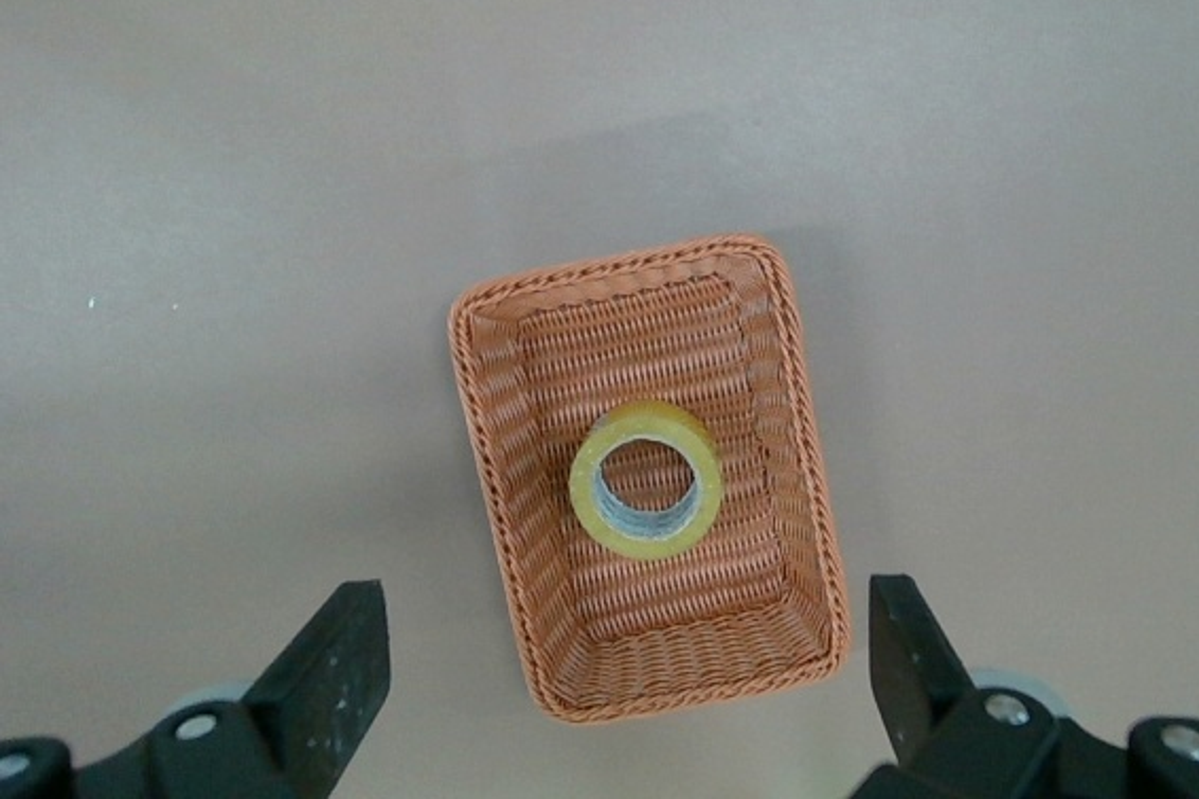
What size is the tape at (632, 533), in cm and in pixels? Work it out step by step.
Actual span ≈ 11.7 cm
Opposite edges: (646, 401), (646, 558)
Span in the image = 558 - 401 = 157 px
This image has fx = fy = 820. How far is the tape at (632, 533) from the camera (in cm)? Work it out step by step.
Distance = focal length · actual span / span in the image = 820 · 11.7 / 157 = 61.1 cm
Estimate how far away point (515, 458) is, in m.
0.618
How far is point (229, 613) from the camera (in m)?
0.672
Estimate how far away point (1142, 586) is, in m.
0.663
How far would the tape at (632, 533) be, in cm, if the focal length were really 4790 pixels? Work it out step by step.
Distance = focal length · actual span / span in the image = 4790 · 11.7 / 157 = 357.0 cm
